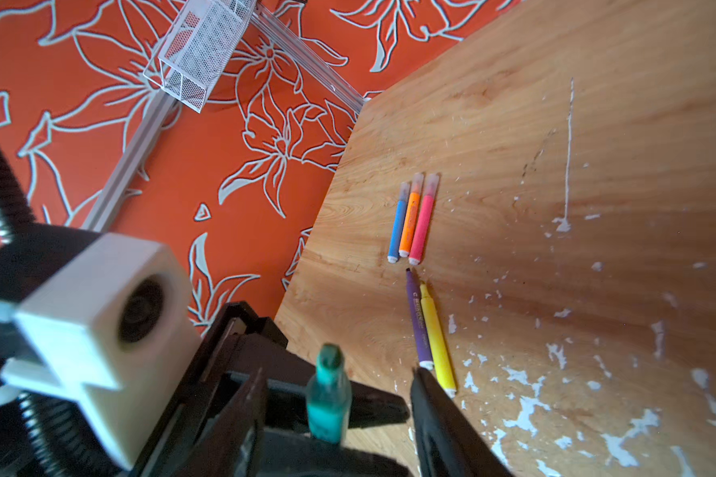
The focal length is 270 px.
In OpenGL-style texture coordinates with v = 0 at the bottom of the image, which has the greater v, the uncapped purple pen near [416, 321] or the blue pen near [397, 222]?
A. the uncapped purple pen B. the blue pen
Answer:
B. the blue pen
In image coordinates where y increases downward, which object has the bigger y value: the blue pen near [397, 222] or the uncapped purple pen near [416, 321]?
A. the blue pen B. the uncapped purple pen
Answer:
B. the uncapped purple pen
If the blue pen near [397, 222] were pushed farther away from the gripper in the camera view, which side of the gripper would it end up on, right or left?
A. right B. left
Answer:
A. right
